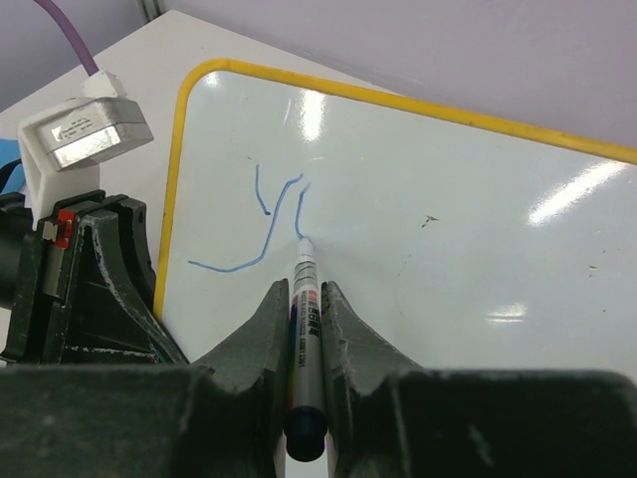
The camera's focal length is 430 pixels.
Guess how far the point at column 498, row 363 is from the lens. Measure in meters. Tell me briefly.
The point at column 498, row 363 lies at roughly 0.191 meters from the camera.
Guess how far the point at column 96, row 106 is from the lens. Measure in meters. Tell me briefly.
The point at column 96, row 106 lies at roughly 0.202 meters from the camera.
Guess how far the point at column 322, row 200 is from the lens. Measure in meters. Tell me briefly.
The point at column 322, row 200 lies at roughly 0.205 meters from the camera.
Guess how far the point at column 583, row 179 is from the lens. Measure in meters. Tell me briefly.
The point at column 583, row 179 lies at roughly 0.167 meters from the camera.
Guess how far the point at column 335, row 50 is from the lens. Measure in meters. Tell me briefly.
The point at column 335, row 50 lies at roughly 0.606 meters from the camera.
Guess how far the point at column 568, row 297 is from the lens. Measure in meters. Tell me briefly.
The point at column 568, row 297 lies at roughly 0.177 meters from the camera.
